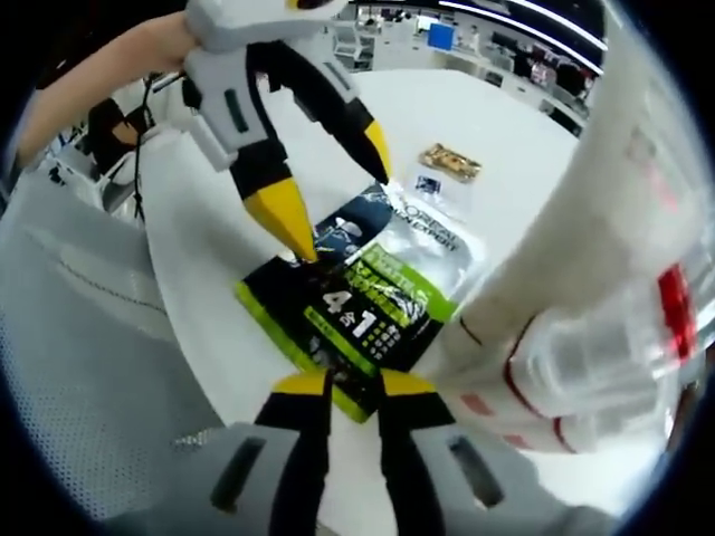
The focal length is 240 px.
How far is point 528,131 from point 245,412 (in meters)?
0.670

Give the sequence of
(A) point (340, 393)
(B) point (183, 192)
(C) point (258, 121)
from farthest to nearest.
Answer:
(B) point (183, 192)
(A) point (340, 393)
(C) point (258, 121)

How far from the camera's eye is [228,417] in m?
0.103

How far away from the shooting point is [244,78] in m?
0.075

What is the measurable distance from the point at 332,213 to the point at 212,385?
152 mm

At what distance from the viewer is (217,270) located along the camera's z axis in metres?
0.153

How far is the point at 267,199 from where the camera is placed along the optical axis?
0.318 feet

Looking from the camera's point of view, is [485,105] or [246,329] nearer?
[246,329]

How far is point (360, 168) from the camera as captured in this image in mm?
219

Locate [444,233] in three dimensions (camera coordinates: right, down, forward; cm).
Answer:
(7.0, -2.6, 17.8)

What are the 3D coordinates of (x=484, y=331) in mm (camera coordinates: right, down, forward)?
(57, 29, 91)

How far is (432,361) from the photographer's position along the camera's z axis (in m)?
0.127

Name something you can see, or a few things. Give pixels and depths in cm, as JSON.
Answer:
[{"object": "sachet", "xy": [374, 302], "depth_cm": 14.4}]

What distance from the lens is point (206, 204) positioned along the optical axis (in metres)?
0.189

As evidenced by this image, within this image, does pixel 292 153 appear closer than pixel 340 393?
No

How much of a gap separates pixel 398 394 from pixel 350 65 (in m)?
3.613

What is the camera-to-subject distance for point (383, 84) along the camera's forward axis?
0.402 meters

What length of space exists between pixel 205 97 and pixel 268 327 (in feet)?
0.432
